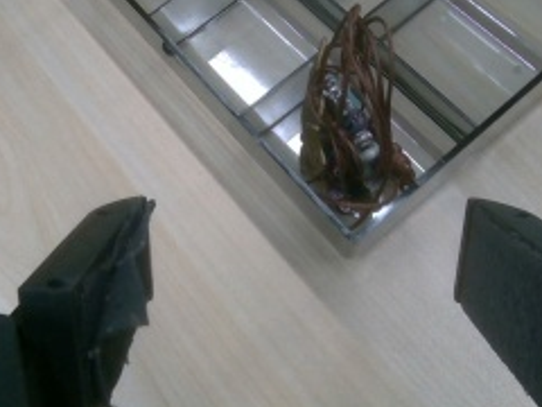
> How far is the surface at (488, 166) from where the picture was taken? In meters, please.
0.187 m
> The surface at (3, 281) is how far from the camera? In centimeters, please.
19.2 cm
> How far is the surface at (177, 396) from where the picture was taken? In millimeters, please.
173 mm
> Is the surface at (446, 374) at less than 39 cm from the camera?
Yes
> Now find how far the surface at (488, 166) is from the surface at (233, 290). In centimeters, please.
10.7 cm
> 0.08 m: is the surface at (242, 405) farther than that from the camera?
Yes
